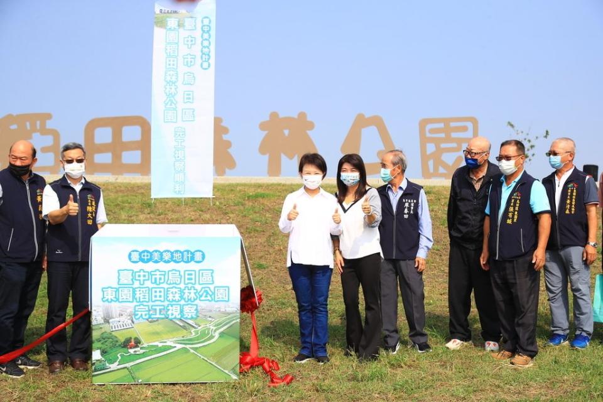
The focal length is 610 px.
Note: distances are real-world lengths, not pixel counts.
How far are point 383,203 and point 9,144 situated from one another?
42.5 feet

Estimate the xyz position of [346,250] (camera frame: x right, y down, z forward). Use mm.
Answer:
(366, 407, 4984)

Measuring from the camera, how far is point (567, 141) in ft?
18.0

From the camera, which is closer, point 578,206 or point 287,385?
point 287,385

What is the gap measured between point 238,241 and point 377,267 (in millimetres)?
1225

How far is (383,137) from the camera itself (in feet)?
49.1

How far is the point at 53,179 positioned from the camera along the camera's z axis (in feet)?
47.6

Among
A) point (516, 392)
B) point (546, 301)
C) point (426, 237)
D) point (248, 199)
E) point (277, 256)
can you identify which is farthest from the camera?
point (248, 199)

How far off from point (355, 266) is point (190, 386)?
5.24 feet

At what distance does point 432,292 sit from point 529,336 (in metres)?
3.83

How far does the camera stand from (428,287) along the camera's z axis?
917 cm

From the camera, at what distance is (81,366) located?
15.9 ft

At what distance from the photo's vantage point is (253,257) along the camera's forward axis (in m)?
10.2

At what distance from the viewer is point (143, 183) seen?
14234mm

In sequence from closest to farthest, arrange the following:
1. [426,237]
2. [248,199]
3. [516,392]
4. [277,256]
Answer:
[516,392], [426,237], [277,256], [248,199]

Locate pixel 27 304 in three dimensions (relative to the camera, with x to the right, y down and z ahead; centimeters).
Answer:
(-224, 84, 498)

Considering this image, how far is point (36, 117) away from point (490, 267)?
1308 centimetres

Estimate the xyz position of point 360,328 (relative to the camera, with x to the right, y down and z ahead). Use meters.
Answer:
(0.50, 1.09, 5.21)

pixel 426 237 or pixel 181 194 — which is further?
pixel 181 194

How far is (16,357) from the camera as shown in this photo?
16.0 ft

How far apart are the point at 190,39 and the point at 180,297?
270 inches

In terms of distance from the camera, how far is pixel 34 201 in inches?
190

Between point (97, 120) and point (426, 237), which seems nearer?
point (426, 237)
